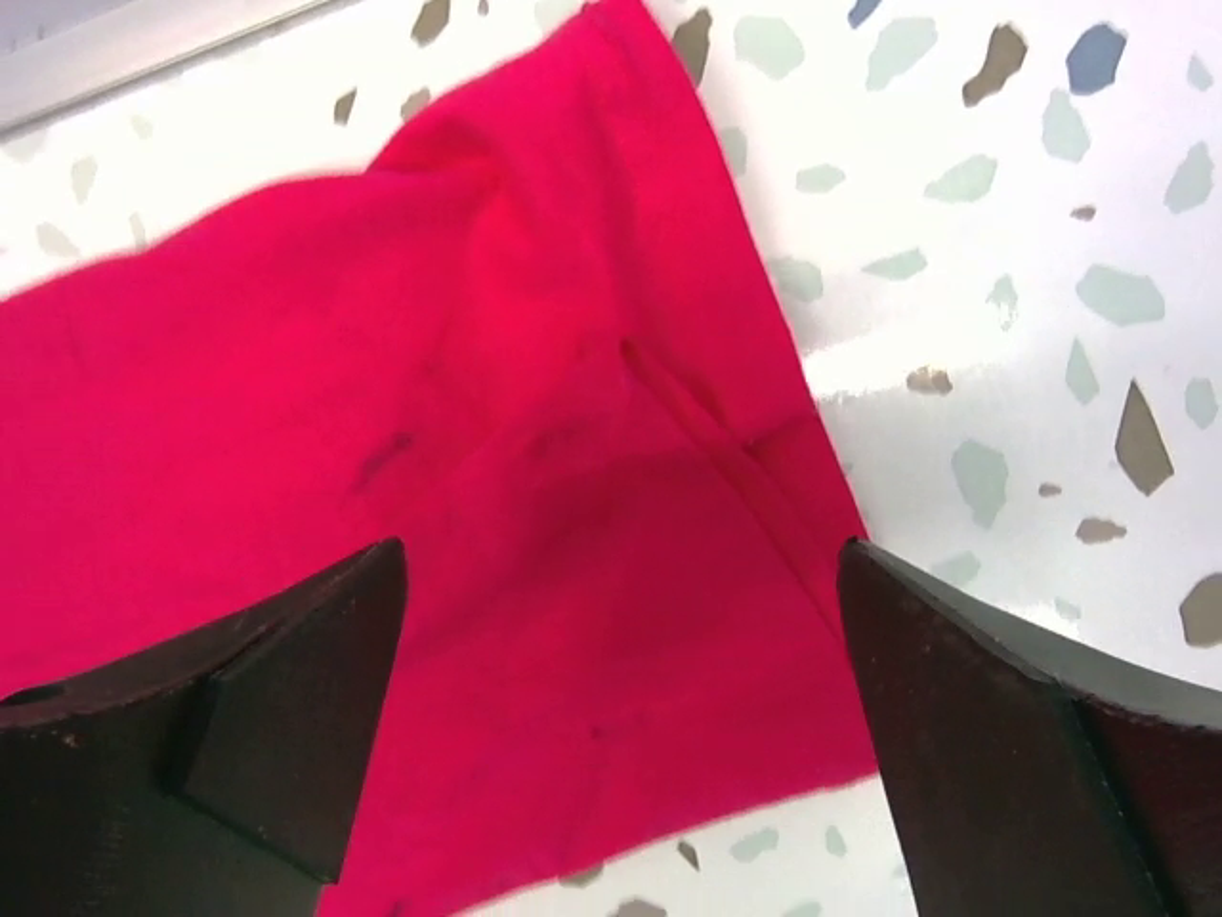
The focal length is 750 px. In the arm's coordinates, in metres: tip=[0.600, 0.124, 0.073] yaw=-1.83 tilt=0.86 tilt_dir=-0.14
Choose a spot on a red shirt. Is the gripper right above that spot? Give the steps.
Red shirt: at (497, 459)
Going straight down, the gripper lands at: (648, 534)
Gap right in the picture ~ -0.040 m
Gap up in the picture ~ 0.019 m
Picture right, in the arm's axes = (cos(yaw), sin(yaw)) = (cos(-1.83), sin(-1.83)) = (-0.256, -0.967)
Picture up, in the arm's axes = (-sin(yaw), cos(yaw)) = (0.967, -0.256)
Move = gap right * picture right + gap up * picture up = -0.040 * (-0.256, -0.967) + 0.019 * (0.967, -0.256) = (0.029, 0.034) m
Goal = tip + move = (0.600, 0.124) + (0.029, 0.034) = (0.629, 0.158) m
Length of the move = sqrt(0.029**2 + 0.034**2) = 0.045 m
Lined up (within 0.02 m)? 0.045 >= 0.02, so no
